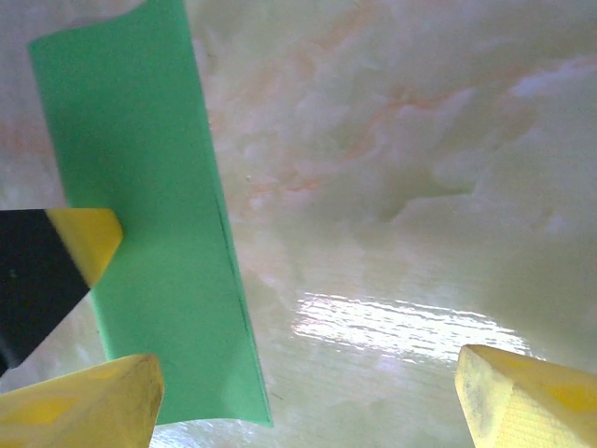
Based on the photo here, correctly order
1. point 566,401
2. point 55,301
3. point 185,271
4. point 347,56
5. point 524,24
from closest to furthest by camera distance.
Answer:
1. point 566,401
2. point 524,24
3. point 347,56
4. point 55,301
5. point 185,271

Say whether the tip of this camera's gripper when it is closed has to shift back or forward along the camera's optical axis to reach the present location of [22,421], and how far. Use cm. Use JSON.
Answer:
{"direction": "back", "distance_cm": 2.6}

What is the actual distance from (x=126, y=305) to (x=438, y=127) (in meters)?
0.189

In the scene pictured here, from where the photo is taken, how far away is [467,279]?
11.0 cm

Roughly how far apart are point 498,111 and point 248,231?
9.9 cm

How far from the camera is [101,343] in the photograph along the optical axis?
0.237m

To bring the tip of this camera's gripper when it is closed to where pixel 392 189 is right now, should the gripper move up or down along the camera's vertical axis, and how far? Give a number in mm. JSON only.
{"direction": "up", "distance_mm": 48}

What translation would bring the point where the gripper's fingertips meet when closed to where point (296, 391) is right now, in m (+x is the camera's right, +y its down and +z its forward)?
(-0.004, 0.035, 0.063)

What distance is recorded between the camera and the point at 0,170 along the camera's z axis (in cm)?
26.5

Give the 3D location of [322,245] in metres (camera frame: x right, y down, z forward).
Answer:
(0.008, 0.008, 0.135)

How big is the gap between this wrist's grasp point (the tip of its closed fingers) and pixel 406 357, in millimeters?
49

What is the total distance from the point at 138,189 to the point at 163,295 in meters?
0.056

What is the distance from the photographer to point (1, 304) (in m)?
0.125

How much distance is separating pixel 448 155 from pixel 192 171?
10.7cm

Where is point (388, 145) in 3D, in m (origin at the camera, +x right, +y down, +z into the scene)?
(0.028, -0.025, 0.115)

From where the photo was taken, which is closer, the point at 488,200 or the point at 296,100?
the point at 488,200

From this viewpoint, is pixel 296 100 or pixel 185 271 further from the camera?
pixel 185 271

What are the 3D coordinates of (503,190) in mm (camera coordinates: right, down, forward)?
(57, -9, 101)

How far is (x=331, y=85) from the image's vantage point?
12.1cm

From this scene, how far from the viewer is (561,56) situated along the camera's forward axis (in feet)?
0.291

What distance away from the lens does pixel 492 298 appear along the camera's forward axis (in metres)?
0.108

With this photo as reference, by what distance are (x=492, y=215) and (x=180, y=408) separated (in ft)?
0.622

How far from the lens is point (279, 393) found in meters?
0.161

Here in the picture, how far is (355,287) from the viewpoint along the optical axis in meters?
0.131

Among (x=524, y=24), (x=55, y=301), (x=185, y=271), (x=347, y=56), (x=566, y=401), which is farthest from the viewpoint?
(x=185, y=271)

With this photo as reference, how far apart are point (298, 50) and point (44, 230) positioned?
115 millimetres

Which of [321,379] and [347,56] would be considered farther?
[321,379]
